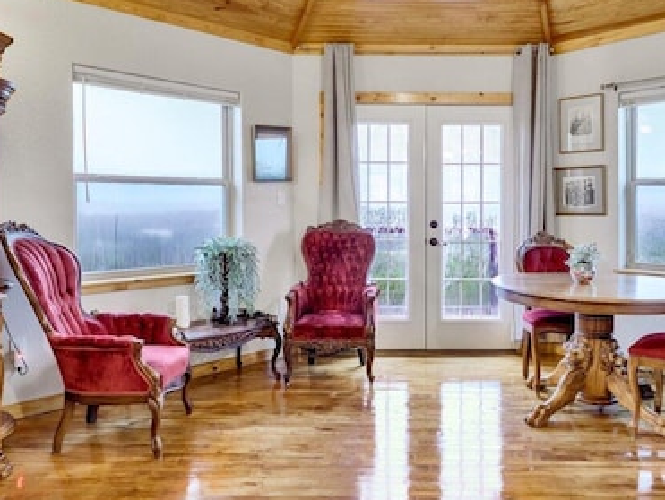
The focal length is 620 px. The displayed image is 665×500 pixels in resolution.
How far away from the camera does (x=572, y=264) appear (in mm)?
3542

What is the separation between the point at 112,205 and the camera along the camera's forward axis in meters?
4.47

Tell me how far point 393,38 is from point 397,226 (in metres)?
1.60

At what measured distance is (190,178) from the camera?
190 inches

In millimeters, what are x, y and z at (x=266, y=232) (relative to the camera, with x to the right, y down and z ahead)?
(-531, -158, 5186)

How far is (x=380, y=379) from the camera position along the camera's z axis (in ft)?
15.0

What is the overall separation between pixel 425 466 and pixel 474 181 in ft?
9.18

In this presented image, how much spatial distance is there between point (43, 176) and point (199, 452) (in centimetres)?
202

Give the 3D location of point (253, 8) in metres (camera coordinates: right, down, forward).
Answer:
(-0.61, -1.89, 4.81)

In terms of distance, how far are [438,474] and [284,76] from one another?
3496mm

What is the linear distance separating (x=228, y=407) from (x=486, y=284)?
2.41 meters

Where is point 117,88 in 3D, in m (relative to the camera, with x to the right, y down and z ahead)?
(-1.49, -1.13, 4.42)

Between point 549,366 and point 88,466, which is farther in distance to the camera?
point 549,366

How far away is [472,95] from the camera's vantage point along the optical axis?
16.8ft

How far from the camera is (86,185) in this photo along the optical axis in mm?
4314

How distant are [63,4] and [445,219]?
322 cm

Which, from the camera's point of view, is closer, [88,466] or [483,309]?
[88,466]

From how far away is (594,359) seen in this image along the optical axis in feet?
11.8

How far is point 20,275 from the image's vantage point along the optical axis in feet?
11.1

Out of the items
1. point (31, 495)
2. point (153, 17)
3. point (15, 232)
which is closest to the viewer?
point (31, 495)

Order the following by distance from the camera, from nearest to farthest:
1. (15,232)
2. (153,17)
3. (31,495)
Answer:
(31,495) → (15,232) → (153,17)

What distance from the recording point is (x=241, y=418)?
12.6 feet

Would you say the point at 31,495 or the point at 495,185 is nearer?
the point at 31,495
